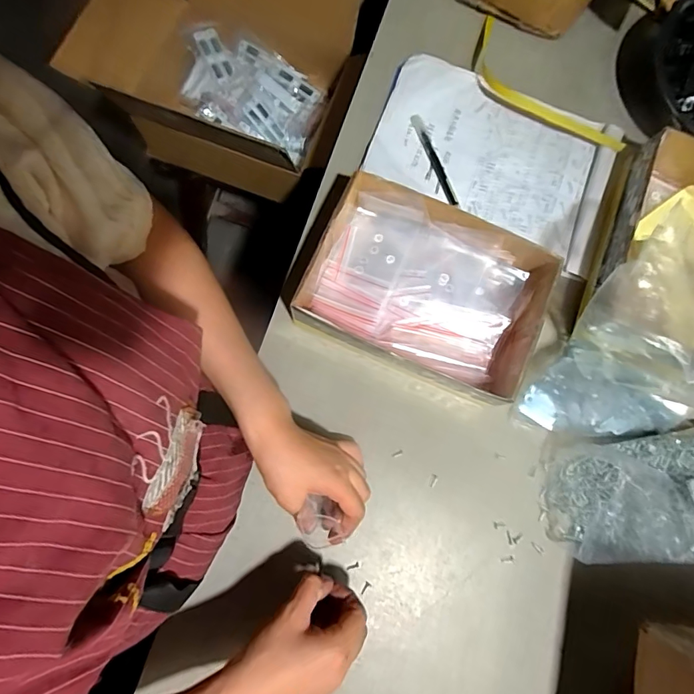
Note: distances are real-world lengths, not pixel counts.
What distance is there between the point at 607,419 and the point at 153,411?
481 millimetres

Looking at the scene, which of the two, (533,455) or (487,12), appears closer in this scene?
(533,455)

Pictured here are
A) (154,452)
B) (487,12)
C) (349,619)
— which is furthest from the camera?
(487,12)

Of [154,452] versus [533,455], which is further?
[533,455]

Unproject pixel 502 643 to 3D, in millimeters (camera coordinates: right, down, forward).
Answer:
(165, 314, 493)

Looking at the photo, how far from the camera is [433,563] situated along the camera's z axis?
49.7 centimetres

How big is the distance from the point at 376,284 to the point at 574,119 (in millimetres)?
335

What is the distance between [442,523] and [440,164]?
0.427 meters

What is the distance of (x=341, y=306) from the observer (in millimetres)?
525

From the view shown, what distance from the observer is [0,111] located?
22.8 centimetres

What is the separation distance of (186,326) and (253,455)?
0.152 meters

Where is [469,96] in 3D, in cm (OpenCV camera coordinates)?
(15.8, -32.4, 60.2)

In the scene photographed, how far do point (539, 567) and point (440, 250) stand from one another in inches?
14.49

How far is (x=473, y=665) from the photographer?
48.7cm

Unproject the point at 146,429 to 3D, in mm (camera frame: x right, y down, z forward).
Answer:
(-121, 49, 279)

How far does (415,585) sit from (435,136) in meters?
0.532

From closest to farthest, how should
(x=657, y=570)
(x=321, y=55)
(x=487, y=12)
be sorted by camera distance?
(x=657, y=570) → (x=487, y=12) → (x=321, y=55)

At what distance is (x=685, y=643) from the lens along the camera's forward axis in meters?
0.385

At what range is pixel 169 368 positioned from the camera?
0.300 metres

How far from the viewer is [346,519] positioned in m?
0.460

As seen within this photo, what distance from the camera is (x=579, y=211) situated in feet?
1.894

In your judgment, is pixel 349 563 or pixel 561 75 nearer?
pixel 349 563

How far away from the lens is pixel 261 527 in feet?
1.631
